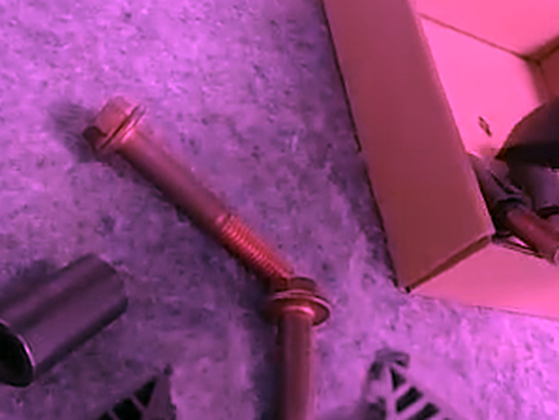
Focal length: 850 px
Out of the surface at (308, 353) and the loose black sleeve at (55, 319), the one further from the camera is the surface at (308, 353).
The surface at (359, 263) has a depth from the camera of 0.277 m.
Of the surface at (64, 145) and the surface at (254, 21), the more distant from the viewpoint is the surface at (254, 21).
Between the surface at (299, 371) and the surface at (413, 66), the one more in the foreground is the surface at (299, 371).
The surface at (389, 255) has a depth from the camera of 0.288 m.
